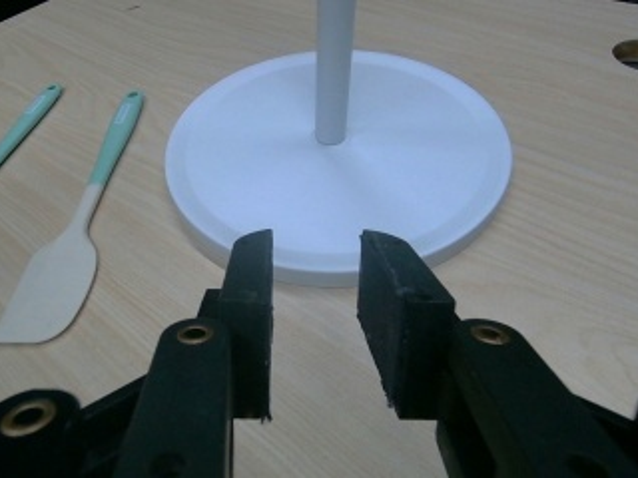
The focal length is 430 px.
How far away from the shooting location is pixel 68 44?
388 millimetres

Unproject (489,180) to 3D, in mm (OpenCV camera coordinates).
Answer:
(92, -32, 245)

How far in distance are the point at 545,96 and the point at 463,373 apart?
30.3 cm

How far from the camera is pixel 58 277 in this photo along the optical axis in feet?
0.719

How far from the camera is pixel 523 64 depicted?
34.0cm

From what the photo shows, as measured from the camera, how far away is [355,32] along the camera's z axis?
38.0cm

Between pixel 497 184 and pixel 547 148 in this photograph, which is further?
pixel 547 148

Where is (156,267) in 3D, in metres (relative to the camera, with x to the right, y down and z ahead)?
(-0.087, 0.015, 0.224)

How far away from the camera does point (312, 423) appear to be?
0.175m

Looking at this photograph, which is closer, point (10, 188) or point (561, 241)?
point (561, 241)

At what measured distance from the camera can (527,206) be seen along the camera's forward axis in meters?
0.248

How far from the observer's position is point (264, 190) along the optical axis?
0.245 metres

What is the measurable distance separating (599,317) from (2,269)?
11.88 inches

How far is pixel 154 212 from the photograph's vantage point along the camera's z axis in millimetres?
250

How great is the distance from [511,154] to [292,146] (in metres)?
0.127

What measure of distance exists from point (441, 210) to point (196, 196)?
0.439 ft

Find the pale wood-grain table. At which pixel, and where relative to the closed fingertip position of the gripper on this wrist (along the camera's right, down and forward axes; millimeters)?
(597, 259), offset (138, 4, 112)

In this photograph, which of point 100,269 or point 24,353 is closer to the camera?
point 24,353
